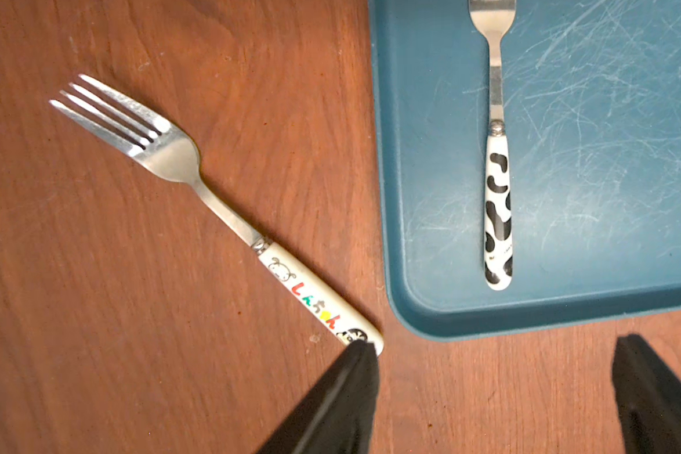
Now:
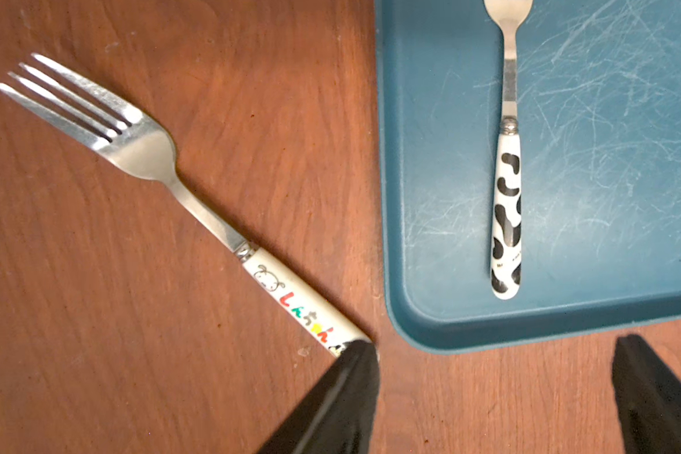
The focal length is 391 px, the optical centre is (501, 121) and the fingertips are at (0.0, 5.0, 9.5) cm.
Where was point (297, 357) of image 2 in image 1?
[309, 343]
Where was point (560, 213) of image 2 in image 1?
[549, 209]
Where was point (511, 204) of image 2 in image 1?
[500, 200]
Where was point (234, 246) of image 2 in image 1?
[250, 241]
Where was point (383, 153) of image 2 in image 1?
[381, 155]
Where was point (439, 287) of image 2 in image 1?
[438, 279]
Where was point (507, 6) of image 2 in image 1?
[491, 18]
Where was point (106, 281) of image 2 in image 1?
[142, 272]
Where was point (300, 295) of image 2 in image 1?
[310, 285]
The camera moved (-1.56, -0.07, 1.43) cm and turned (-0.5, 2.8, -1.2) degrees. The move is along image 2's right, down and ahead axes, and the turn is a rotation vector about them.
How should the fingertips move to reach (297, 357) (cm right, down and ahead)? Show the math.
Same point in image 1: (309, 343)
Lens distortion: small
With the camera's turn undone = (309, 343) rotated by (0.5, -2.8, 1.2) degrees = (281, 340)
Disparity in y = 340 - 357 = -17 px
Pixels from centre = 340 - 121 = 219 px
Depth = (focal length * move down - pixels from centre * move ahead) / disparity = (391 * (-0.07) - 219 * 1.43) / (-17) = (-27.37 - 313.17) / (-17) = -340.54 / (-17) = 20.0 cm
Right of the camera: about -10.5 cm
Down from the camera: about 11.3 cm
From the fingertips = (right, down, depth) - fingertips = (-10.5, 11.3, 20.0) - (0.0, 5.0, 9.5) = (-10.5, 6.3, 10.5) cm
Between the fingers? no
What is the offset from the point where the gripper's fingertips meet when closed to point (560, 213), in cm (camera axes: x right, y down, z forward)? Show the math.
Same point in image 1: (549, 209)
Lens distortion: small
With the camera's turn undone = (549, 209) rotated by (0.5, -2.8, 1.2) degrees = (528, 206)
Disparity in x = 528 - 560 = -32 px
Pixels from centre = 528 - 501 = 27 px
Depth = (focal length * move right - pixels from centre * move ahead) / disparity = (391 * (-1.56) - 27 * 1.43) / (-32) = (-609.96 - 38.61) / (-32) = -648.57 / (-32) = 20.3 cm
Right of the camera: about 3.0 cm
Down from the camera: about 4.5 cm
From the fingertips = (right, down, depth) - fingertips = (3.0, 4.5, 20.3) - (0.0, 5.0, 9.5) = (3.0, -0.5, 10.8) cm
Between the fingers? no
